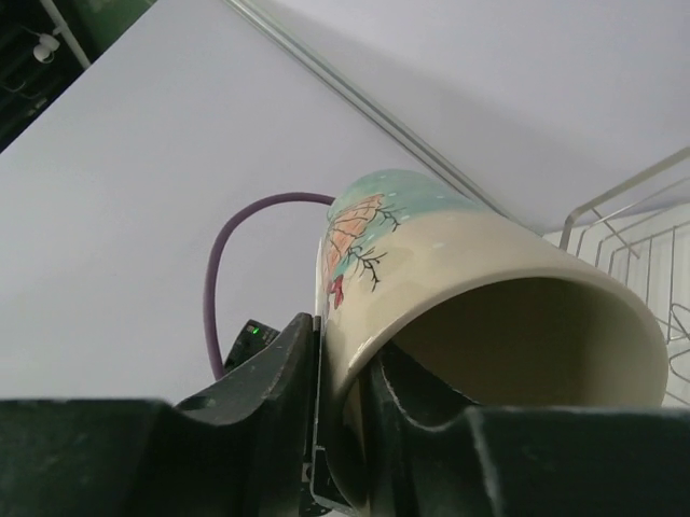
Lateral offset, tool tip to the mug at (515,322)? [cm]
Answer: Right 6.8 cm
